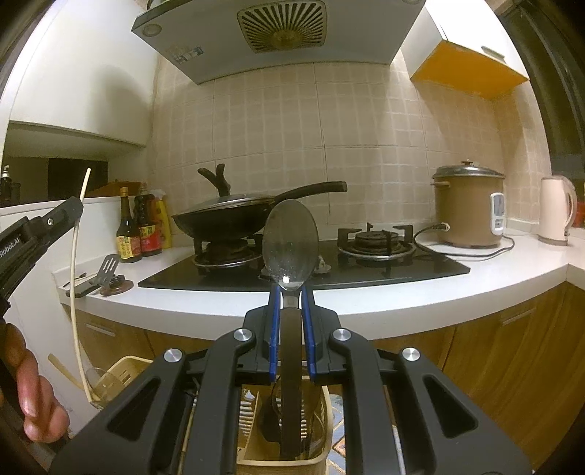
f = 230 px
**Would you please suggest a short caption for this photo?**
Robot gripper in a tidy kitchen

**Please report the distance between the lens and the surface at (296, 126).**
Roughly 81.4 cm

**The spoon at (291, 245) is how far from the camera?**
Roughly 12.3 cm

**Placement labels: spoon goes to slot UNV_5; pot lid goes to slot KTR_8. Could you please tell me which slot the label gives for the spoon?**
The spoon should go to slot UNV_5.

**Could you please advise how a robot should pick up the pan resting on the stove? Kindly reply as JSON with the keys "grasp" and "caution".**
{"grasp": "Hold it firmly by the long handle and keep it level while lifting.", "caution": "Treat it as hot, and keep the lid from sliding off."}

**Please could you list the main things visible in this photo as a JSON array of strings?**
["gripper jaws", "hand", "stove", "lidded pan", "large lidded pot", "kettle", "bottles", "utensils", "utensil holder", "countertop", "range hood", "cabinets", "tiled wall"]

